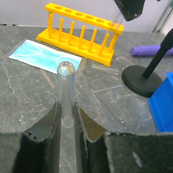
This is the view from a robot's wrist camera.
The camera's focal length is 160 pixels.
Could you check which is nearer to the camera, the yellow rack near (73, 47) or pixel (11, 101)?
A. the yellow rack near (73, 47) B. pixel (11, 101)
B
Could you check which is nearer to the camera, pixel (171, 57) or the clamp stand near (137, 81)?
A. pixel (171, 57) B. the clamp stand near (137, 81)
B
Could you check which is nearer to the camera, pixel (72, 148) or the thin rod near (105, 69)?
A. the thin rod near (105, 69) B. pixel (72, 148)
B
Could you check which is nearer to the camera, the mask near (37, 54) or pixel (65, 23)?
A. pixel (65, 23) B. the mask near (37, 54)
B
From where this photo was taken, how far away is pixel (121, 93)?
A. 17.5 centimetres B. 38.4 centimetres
B
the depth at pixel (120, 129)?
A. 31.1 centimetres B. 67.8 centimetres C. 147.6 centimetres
A
